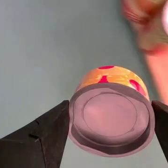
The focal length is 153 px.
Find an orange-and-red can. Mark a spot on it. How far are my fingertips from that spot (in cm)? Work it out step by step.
Where the fingertips would meet: at (114, 109), depth ≈ 10.9 cm
Orange-and-red can: at (112, 112), depth ≈ 10.6 cm
Ahead = object depth - fingertip depth = 10.6 - 10.9 = -0.3 cm
Right of the fingertips ≈ -0.2 cm
Down from the fingertips ≈ 0.2 cm
Straight-line distance = √(ahead² + right² + down²) = √((-0.3)² + (-0.2)² + 0.2²) = 0.4 cm
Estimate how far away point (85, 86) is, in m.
0.097
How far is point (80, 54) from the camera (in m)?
0.318
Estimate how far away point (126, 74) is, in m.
0.109
